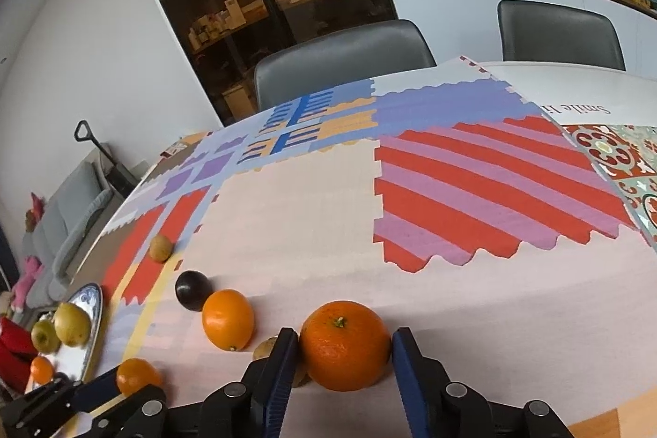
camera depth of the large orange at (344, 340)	11 centimeters
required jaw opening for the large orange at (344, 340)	4 centimeters
